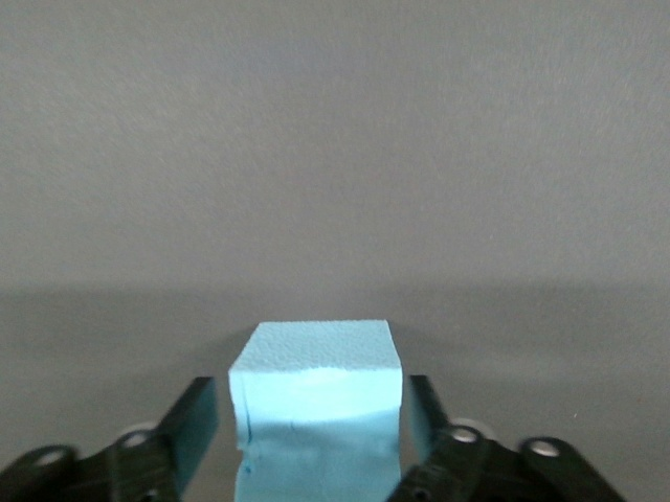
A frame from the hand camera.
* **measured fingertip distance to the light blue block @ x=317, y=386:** 0.029 meters.
